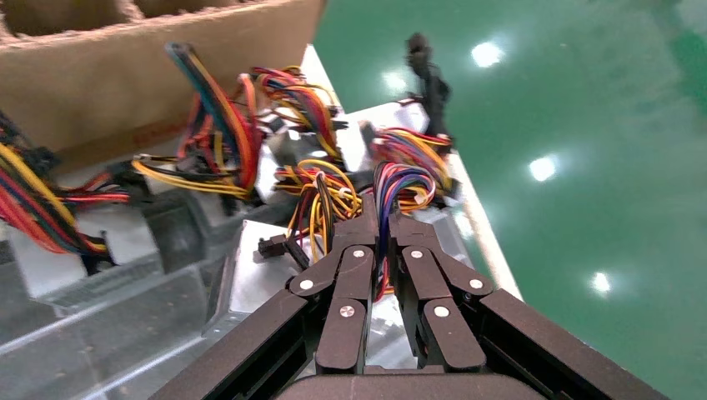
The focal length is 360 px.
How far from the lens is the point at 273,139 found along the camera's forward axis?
383mm

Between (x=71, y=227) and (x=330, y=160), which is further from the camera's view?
(x=330, y=160)

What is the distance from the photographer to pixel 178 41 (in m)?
0.34

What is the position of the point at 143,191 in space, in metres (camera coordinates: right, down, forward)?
(-0.171, -0.010, 0.291)

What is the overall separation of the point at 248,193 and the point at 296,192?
0.05 m

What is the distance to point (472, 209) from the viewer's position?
0.66m

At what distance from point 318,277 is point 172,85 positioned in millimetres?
368

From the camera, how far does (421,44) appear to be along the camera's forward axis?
1.470 ft

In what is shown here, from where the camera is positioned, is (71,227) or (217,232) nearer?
(71,227)

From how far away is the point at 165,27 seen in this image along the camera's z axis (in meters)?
0.32

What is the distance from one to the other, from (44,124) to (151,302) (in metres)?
0.21

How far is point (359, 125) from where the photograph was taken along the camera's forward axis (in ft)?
1.43

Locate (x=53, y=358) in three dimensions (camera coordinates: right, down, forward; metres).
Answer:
(-0.308, 0.158, 0.367)

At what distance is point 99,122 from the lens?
0.38 meters

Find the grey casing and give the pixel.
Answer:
(259, 276)

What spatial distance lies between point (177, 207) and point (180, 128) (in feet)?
0.33

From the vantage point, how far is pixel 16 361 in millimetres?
355
